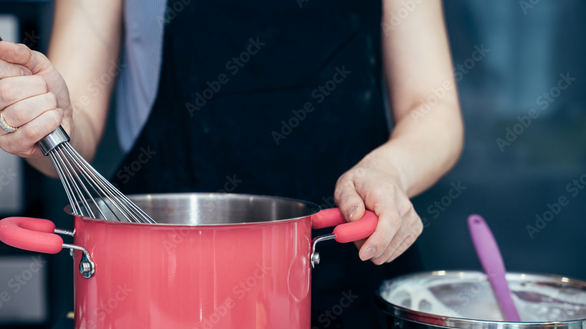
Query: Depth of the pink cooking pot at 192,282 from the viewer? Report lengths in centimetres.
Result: 73.0 cm
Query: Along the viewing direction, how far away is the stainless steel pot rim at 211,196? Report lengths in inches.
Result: 36.1 in
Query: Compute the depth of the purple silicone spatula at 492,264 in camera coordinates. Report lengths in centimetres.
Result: 95.8 cm
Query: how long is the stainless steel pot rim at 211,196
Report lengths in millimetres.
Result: 258 mm
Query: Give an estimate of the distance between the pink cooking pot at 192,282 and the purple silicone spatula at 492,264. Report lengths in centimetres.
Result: 37.8 cm
